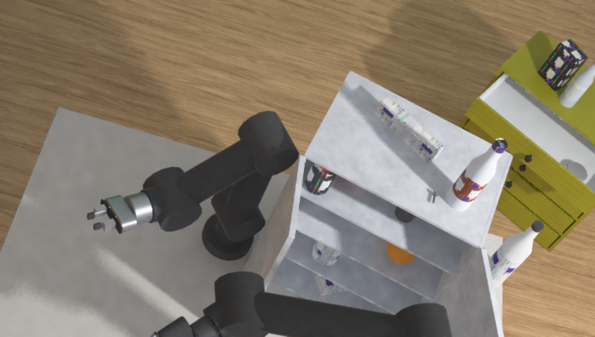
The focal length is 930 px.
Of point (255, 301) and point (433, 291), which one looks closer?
point (255, 301)

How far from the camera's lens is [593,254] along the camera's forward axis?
387.1cm

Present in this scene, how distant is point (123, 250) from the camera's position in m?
2.489

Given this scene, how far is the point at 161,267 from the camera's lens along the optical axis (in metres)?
2.493

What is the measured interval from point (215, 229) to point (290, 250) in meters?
0.233

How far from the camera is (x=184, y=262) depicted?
2.521 metres

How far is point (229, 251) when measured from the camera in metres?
2.540

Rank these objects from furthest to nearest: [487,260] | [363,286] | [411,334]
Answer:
[363,286]
[487,260]
[411,334]

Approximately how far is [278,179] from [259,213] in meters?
0.325

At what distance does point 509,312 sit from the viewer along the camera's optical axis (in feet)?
11.743

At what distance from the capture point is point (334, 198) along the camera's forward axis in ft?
7.425

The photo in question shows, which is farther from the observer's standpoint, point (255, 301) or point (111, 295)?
point (111, 295)

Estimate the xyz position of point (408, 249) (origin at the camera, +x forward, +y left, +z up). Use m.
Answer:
(2.239, -0.268, -0.196)

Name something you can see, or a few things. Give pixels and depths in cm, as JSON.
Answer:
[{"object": "box", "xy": [408, 129], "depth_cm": 221.7}]

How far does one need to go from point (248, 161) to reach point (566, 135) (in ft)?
5.694

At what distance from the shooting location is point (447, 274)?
233.1 cm

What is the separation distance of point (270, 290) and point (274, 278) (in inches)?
1.42

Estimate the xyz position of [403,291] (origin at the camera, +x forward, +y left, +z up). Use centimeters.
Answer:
(249.4, -28.6, -33.1)
